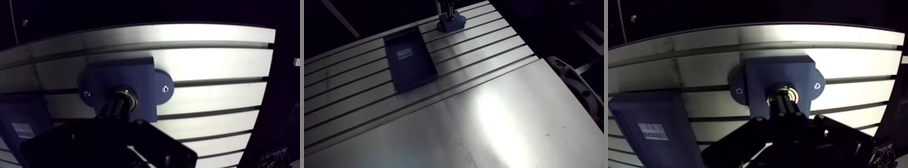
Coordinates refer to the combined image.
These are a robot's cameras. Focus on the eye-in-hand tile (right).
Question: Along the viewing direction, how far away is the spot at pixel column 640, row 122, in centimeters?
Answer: 23.5 centimeters

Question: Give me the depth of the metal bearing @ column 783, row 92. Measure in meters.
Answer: 0.179 meters

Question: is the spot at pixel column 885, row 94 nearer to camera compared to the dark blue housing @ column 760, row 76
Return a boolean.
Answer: false

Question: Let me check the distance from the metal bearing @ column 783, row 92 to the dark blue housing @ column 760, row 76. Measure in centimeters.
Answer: 3.0 centimeters

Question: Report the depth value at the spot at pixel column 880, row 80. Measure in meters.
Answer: 0.212 meters

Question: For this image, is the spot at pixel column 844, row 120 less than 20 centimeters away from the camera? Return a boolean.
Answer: false

